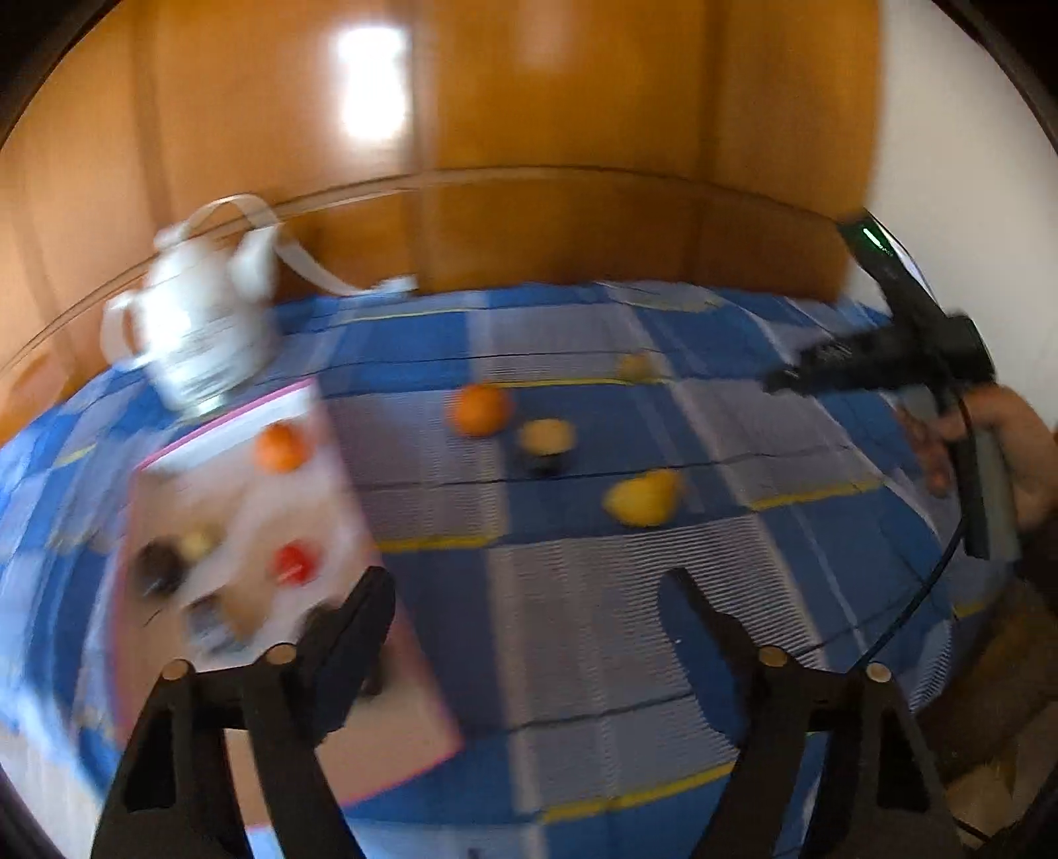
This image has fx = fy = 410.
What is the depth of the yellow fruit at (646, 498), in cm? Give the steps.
True span ≈ 3.5 cm
Endpoints: (637, 474), (657, 526)
Span in the image = sqrt((657 - 637)^2 + (526 - 474)^2) = 56 px
Depth = focal length * true span / span in the image = 410 * 3.5 / 56 = 25.6 cm
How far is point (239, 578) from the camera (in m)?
0.20
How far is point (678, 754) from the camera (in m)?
0.15
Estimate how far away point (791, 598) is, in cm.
20.3
